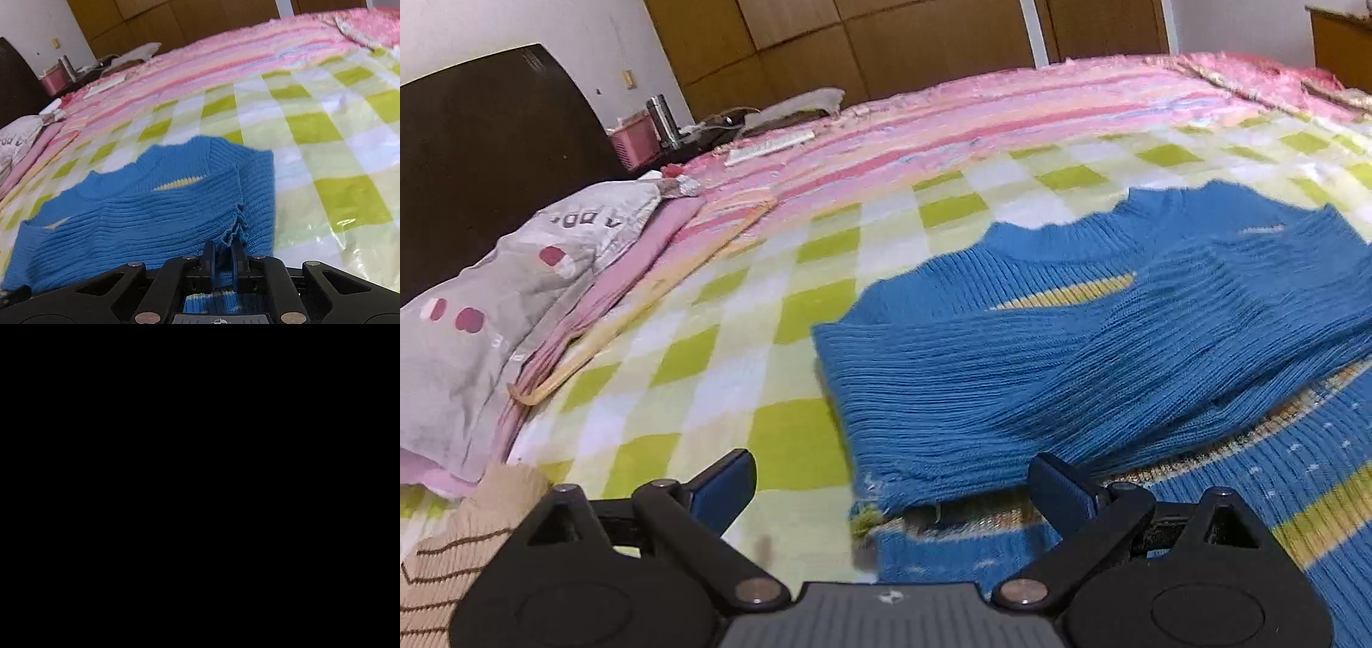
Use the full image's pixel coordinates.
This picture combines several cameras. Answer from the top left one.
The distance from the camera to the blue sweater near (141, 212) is 0.220 m.
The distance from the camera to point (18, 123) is 0.751 m.
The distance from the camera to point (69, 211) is 0.305 m.
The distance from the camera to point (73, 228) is 0.219 m.
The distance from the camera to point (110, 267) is 0.168 m.
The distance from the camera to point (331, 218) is 0.167 m.
